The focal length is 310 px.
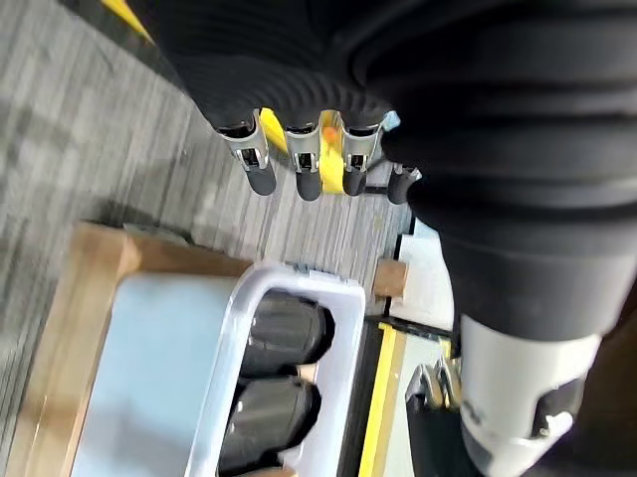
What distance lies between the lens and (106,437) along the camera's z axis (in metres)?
0.439

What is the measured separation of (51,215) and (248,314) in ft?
1.567

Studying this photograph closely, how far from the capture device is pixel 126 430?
419 mm

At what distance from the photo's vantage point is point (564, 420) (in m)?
0.066

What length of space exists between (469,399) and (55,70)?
0.764 meters

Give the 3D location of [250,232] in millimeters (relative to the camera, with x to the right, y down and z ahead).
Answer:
(-231, -75, 955)

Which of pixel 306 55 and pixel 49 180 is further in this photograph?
pixel 49 180

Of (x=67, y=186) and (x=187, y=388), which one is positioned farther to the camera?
(x=67, y=186)

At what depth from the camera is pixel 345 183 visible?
0.621 ft

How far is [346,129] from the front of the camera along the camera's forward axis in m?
0.147

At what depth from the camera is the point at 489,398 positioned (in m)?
0.071

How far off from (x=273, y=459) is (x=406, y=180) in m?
0.513

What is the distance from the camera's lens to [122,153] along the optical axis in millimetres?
638

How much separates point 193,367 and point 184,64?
0.379m

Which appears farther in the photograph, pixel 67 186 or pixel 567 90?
pixel 67 186

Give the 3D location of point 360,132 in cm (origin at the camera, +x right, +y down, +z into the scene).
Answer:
(1.6, -5.7, 14.4)

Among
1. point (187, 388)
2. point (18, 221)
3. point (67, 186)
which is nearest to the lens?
point (187, 388)

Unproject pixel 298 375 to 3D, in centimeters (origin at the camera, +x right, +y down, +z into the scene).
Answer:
(-4.9, 21.2, 55.3)

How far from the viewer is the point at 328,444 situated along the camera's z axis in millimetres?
599

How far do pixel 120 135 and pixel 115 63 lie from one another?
0.449 ft

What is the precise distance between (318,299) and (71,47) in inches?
24.64

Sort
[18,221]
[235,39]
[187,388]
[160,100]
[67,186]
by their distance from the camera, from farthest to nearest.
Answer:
[160,100] → [67,186] → [18,221] → [187,388] → [235,39]

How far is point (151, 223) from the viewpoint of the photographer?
701 mm
